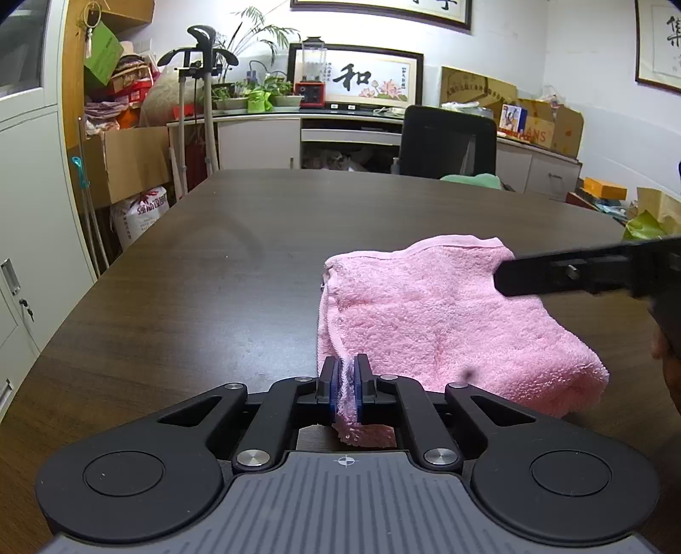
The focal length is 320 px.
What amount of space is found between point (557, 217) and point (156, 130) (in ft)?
5.814

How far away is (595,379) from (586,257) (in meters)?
0.073

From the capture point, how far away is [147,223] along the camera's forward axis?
1.323 meters

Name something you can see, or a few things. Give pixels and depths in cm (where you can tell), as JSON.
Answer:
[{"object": "black office chair", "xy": [447, 141], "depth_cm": 129.7}, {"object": "pink towel", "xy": [439, 315], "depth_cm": 19.0}, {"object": "dark wooden table", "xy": [238, 256], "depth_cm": 29.7}, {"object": "back counter", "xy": [341, 115], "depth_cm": 138.5}, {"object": "green cushion", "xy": [473, 180]}]

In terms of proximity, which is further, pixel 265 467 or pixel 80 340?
pixel 80 340

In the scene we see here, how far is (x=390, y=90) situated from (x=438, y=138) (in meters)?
0.802

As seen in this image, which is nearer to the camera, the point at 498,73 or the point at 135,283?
the point at 135,283

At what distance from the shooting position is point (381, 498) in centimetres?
4.9

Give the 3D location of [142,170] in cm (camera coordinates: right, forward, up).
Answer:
(-102.9, 126.5, 58.5)

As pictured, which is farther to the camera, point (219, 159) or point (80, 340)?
point (219, 159)

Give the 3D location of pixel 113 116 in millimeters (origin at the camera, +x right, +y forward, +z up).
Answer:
(-1421, 1307, 1037)

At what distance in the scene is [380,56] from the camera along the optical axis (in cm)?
167.9

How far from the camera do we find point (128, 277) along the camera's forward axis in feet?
0.834

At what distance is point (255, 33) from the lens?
1393 mm

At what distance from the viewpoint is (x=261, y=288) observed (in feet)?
0.836

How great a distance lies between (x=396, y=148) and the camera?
1707mm

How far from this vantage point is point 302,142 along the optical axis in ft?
4.895

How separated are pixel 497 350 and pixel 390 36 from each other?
2241mm
